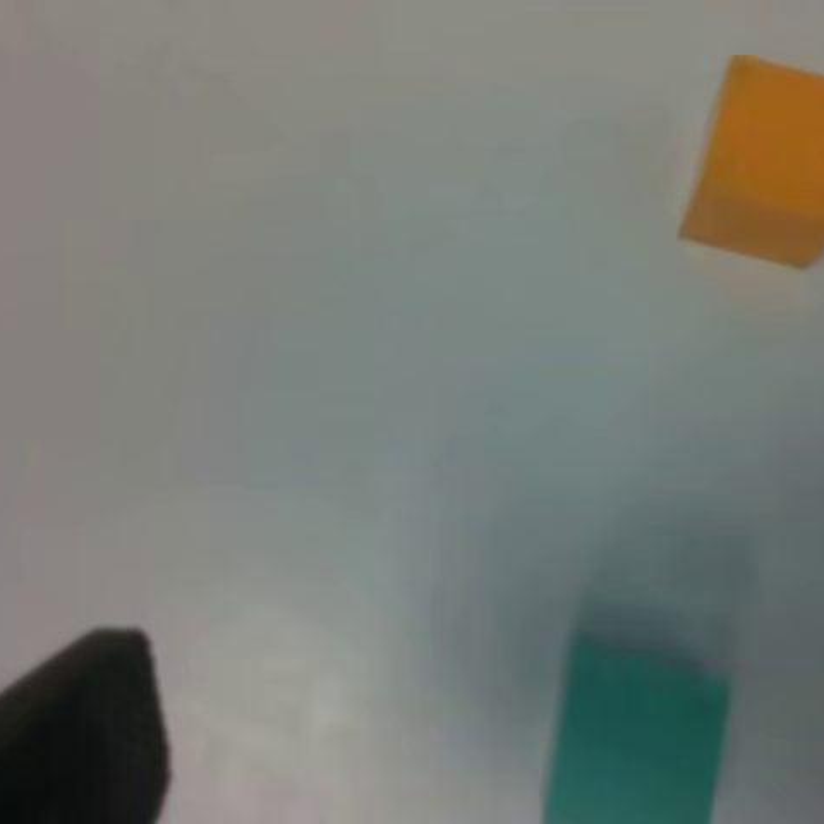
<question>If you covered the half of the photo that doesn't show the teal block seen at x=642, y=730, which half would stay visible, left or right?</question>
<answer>right</answer>
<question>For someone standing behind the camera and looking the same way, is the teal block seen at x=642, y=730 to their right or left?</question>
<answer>right</answer>
